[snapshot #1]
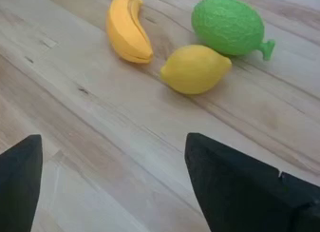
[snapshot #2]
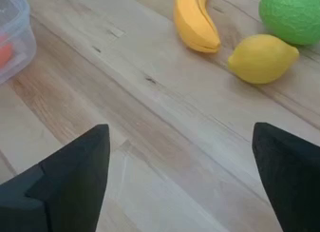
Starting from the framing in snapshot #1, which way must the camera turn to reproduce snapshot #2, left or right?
left
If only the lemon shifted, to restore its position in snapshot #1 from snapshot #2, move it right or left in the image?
left
